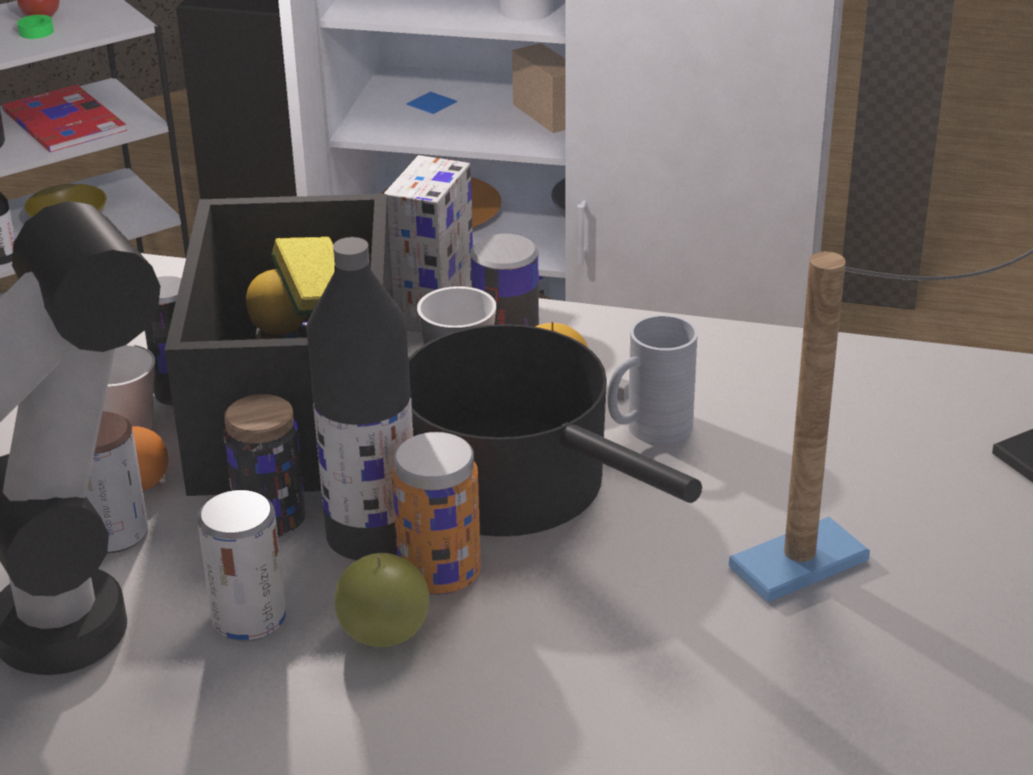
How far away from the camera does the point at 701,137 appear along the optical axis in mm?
2644

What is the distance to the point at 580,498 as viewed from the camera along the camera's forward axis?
1.700m

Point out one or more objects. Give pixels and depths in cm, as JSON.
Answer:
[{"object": "pot", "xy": [525, 400], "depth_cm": 182.6}, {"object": "box", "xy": [429, 232], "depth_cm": 191.3}]

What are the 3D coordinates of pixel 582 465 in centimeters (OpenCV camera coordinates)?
(6.2, 7.4, 167.9)

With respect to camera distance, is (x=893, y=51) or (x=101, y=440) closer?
(x=101, y=440)

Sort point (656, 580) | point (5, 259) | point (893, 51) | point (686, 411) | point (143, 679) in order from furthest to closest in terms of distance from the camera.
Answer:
point (893, 51) > point (5, 259) > point (686, 411) > point (656, 580) > point (143, 679)

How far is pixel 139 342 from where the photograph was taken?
1.983 m

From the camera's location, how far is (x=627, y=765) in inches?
56.48

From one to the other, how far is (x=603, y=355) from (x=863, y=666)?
0.541 m

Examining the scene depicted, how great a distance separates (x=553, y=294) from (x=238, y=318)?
4.134ft

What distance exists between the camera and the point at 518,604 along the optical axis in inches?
63.05

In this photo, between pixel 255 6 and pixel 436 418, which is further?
pixel 255 6

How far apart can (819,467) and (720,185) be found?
1177 millimetres

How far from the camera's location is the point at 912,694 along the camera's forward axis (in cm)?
149.8

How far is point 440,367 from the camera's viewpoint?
1779 millimetres

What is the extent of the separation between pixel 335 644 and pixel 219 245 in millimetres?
544

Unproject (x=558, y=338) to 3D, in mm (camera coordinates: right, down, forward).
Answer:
(42, -48, 1769)

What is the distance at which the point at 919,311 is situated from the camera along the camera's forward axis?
3.507 metres
